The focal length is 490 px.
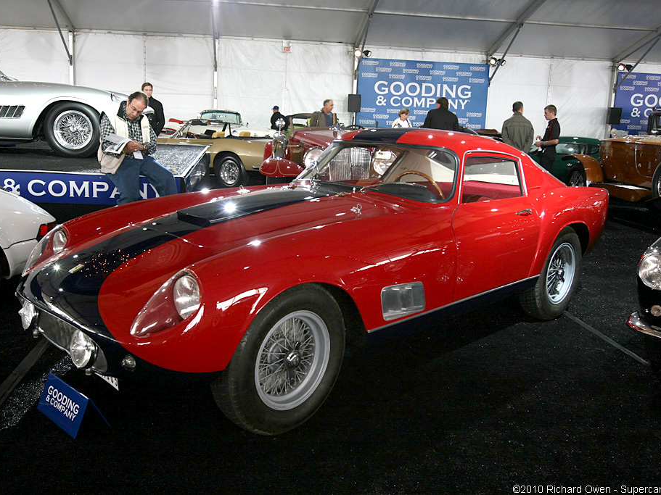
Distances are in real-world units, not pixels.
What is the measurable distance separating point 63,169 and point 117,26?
12.7m

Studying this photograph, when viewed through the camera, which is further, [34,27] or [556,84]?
[556,84]

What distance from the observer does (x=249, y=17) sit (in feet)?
48.5

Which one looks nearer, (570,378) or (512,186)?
(570,378)

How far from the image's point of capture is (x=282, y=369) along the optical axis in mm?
2127

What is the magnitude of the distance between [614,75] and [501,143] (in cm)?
1808

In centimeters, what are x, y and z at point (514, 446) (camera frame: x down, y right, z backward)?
(85, 78, -214)

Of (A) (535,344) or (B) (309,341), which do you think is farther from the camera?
(A) (535,344)

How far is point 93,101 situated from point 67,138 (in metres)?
0.56

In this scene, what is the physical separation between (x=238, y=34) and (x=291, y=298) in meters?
15.7

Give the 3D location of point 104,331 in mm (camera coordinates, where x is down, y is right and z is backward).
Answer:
(310, -832, -1799)

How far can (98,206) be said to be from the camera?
4.85 metres

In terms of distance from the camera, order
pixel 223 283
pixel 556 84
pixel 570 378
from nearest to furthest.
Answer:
pixel 223 283 < pixel 570 378 < pixel 556 84

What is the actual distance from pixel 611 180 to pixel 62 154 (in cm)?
790

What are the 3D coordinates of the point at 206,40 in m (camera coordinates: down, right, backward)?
(-6.62, -3.96, -15.68)

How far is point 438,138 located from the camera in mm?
3049

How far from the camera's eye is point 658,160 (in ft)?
23.0

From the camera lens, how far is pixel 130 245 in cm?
230

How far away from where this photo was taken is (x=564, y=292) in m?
3.66

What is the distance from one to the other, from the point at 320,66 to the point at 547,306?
47.9ft

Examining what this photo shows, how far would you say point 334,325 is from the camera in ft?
7.16

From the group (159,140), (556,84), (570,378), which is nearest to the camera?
(570,378)

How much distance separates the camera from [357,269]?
2180 millimetres
